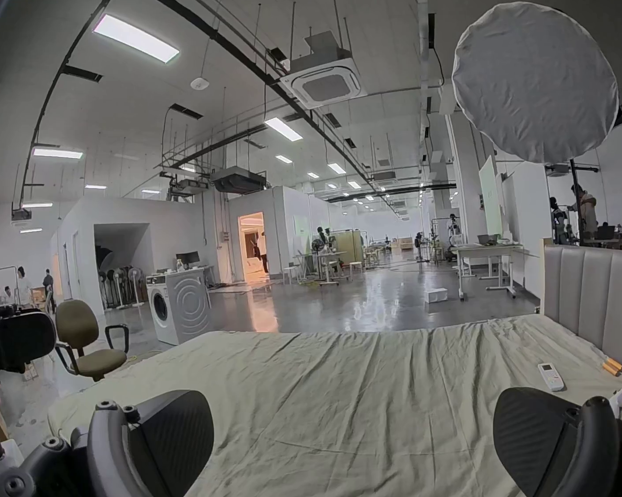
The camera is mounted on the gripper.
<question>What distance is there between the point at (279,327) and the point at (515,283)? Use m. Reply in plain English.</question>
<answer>About 3.75 m.</answer>
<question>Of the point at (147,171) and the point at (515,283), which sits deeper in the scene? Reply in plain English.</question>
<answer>The point at (147,171) is further away.</answer>
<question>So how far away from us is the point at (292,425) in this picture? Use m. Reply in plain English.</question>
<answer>Roughly 0.53 m.</answer>
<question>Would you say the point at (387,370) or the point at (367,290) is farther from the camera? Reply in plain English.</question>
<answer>The point at (367,290) is deeper.</answer>
